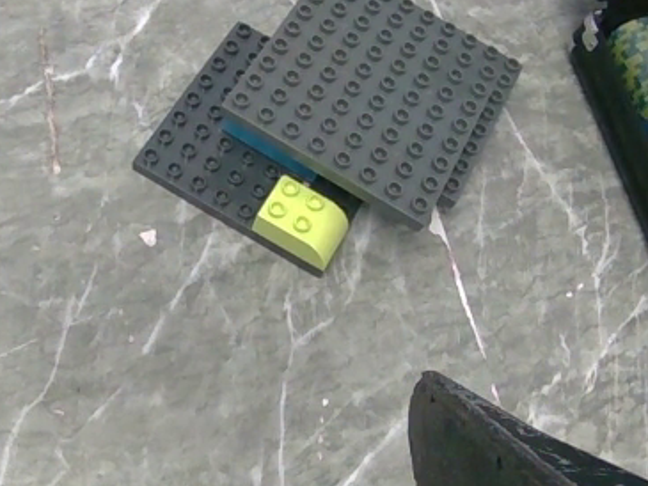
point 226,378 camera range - 16.2 in
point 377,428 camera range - 16.7 in
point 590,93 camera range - 21.8 in
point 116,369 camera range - 15.6 in
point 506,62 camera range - 21.0 in
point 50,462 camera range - 14.5 in
